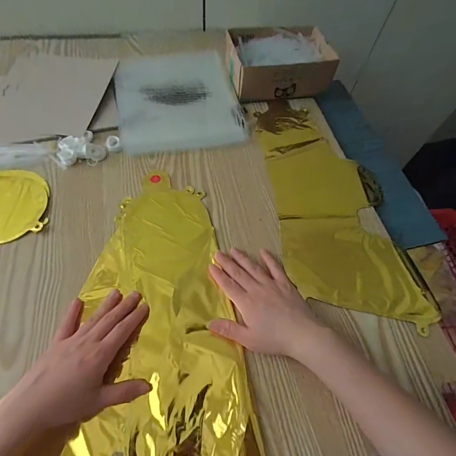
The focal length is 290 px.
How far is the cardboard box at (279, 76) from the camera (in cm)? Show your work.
Edges: (226, 63), (340, 61)
Real size ≈ 21.7 cm
Size in pixels = √((340 − 226)² + (63 − 61)²) = 114 px
Depth = focal length × real size / size in pixels = 290 × 21.7 / 114 = 55.2 cm
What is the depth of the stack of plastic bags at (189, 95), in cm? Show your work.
Edges: (117, 114), (239, 102)
Real size ≈ 22.2 cm
Size in pixels = √((239 − 117)² + (114 − 102)²) = 123 px
Depth = focal length × real size / size in pixels = 290 × 22.2 / 123 = 52.3 cm
